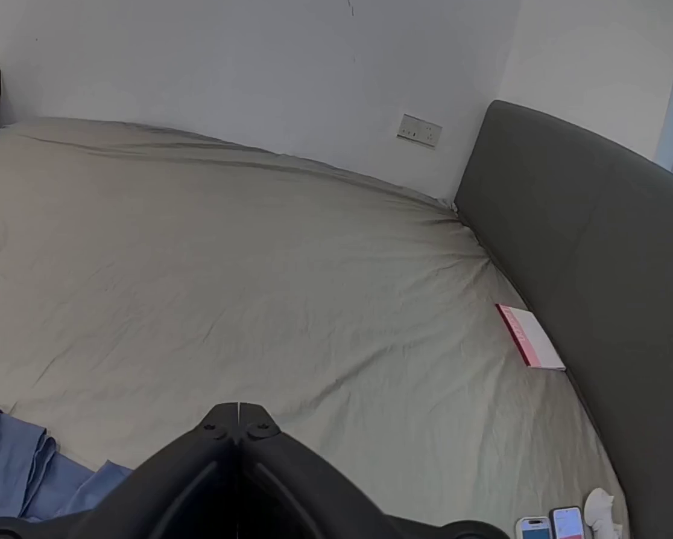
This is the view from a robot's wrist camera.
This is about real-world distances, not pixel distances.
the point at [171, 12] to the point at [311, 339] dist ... 131.2cm
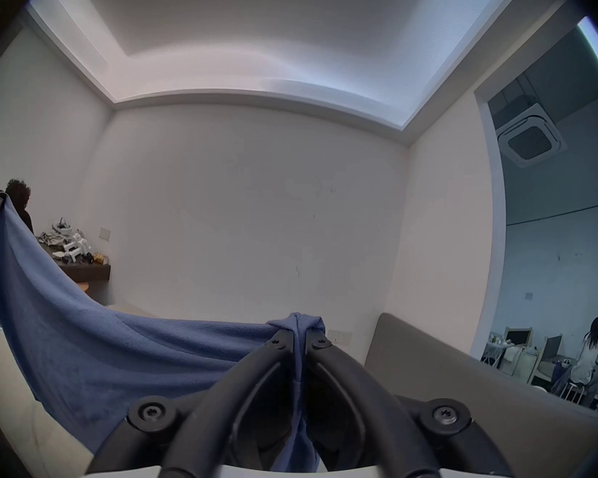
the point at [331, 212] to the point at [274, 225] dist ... 40.8cm
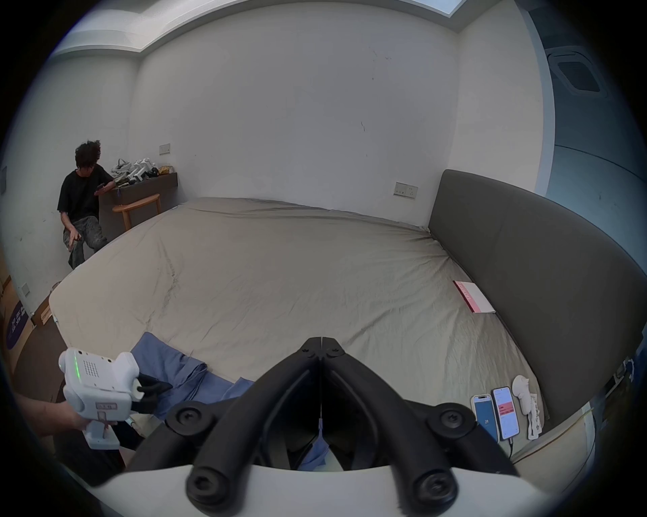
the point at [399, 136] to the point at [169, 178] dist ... 194.7cm
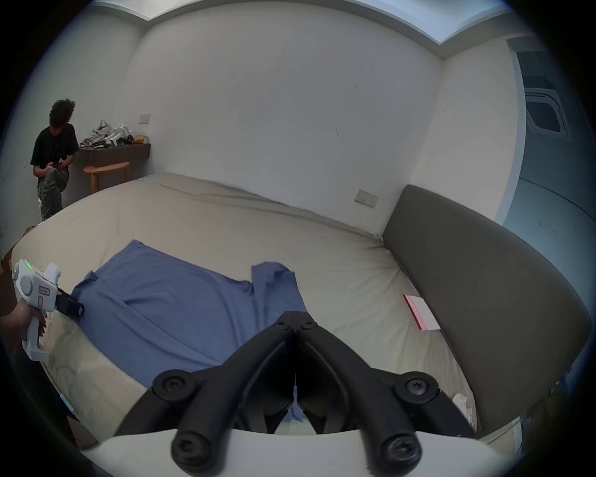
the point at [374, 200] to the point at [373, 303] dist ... 91.1cm
